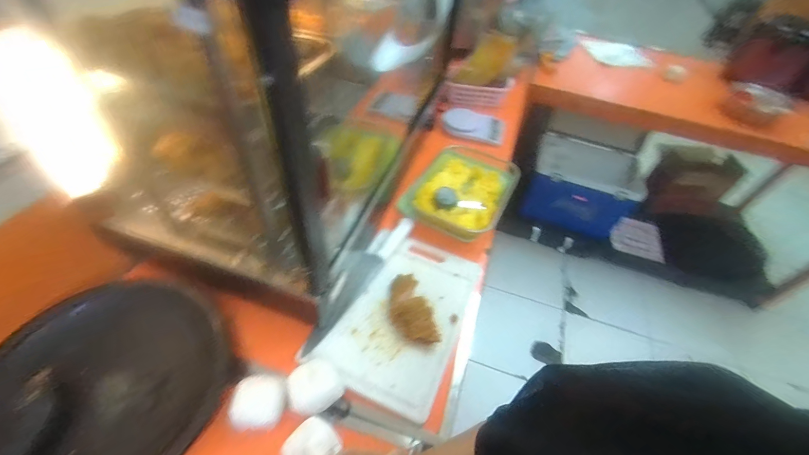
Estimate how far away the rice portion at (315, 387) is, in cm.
55.2
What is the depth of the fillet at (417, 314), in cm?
67.0
